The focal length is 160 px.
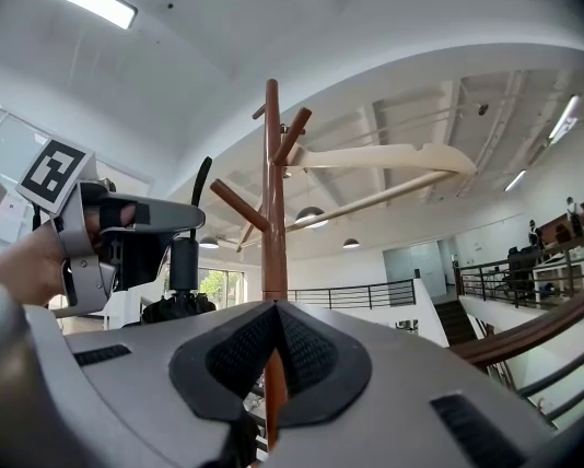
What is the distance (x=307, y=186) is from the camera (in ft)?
13.256

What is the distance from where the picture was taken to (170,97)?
160.1cm

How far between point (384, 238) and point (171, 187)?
575.0 centimetres

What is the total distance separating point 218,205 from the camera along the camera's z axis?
164.93 inches

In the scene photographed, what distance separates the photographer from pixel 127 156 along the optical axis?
1337mm

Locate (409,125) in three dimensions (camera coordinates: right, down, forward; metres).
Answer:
(2.223, -1.938, 2.374)

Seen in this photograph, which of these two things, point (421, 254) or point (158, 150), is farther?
point (421, 254)

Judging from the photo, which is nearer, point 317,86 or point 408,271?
point 317,86

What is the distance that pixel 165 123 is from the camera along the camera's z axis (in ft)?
5.847

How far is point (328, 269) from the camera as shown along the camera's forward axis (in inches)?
245.15

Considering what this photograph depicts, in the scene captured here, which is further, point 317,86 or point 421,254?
point 421,254

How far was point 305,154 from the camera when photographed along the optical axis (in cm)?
23.0

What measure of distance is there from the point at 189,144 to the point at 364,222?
542.7cm

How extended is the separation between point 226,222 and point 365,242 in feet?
15.232

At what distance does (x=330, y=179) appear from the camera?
13.103 ft

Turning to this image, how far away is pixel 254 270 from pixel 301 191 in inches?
156.98

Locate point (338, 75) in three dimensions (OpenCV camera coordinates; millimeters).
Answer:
(286, -879, 692)
